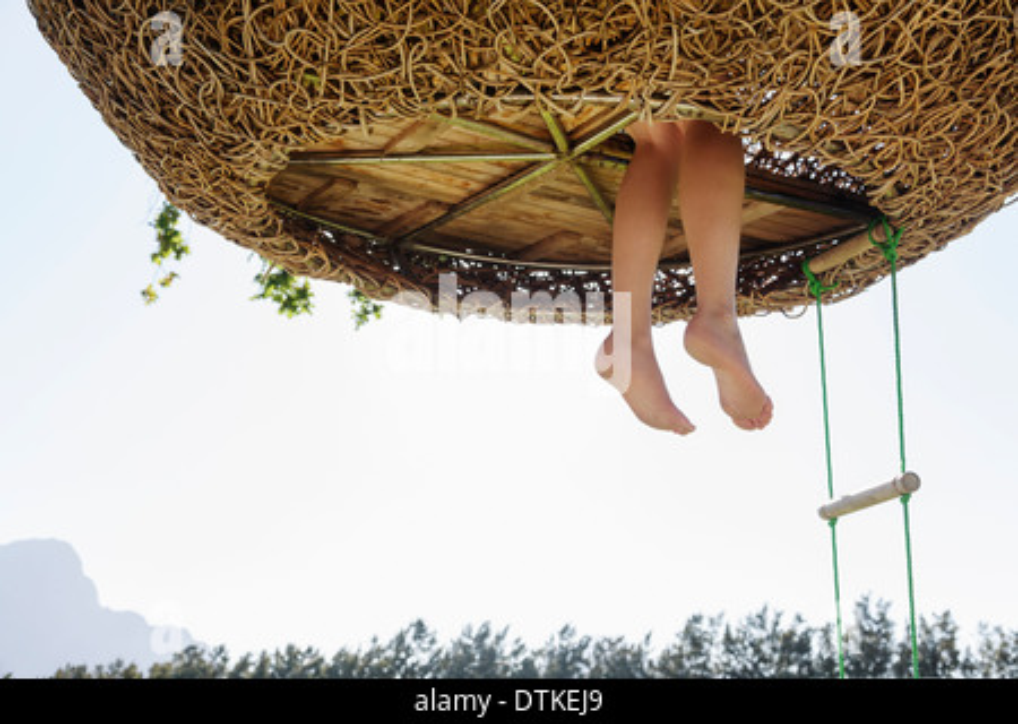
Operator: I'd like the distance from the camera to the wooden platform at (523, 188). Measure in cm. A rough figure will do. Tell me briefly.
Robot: The distance between the lens and the wooden platform at (523, 188) is 254cm.
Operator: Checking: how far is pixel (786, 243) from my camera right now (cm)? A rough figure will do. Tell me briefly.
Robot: Seen from the camera, pixel (786, 243) lies at a depth of 275cm.
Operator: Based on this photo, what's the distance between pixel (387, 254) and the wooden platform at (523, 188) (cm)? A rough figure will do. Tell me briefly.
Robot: Measured in 3D, the distance from pixel (387, 254) to the wooden platform at (523, 188) is 34cm.
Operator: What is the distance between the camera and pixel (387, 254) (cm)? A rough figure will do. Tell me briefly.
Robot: Pixel (387, 254) is at a depth of 278cm.
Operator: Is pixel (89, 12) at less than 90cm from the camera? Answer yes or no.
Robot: no
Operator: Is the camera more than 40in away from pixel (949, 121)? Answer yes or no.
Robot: yes
